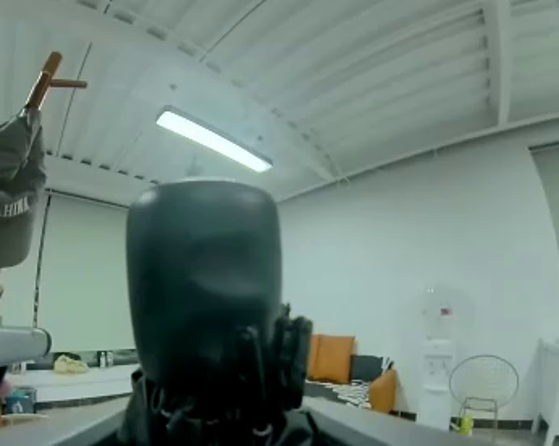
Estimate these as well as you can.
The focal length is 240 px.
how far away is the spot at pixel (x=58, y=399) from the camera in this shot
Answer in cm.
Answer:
143.3
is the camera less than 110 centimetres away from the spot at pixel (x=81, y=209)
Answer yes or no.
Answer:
No
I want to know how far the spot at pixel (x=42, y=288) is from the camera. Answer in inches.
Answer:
74.0
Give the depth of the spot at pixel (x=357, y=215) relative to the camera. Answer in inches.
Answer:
119.8
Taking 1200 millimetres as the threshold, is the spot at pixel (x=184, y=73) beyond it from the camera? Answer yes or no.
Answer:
Yes
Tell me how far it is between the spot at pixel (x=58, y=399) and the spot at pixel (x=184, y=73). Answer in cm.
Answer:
334.5
